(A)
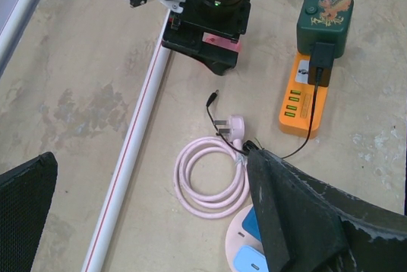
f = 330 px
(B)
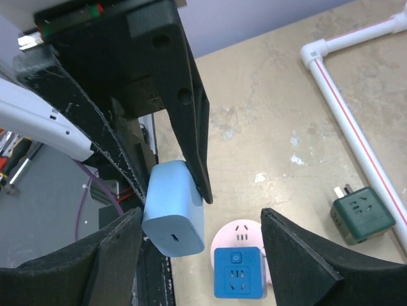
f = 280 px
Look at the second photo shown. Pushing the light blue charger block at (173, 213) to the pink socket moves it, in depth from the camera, farther
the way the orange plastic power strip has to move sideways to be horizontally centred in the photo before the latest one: left.
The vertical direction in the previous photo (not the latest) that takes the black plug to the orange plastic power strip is down.
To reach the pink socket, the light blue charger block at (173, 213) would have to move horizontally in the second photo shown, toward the right.
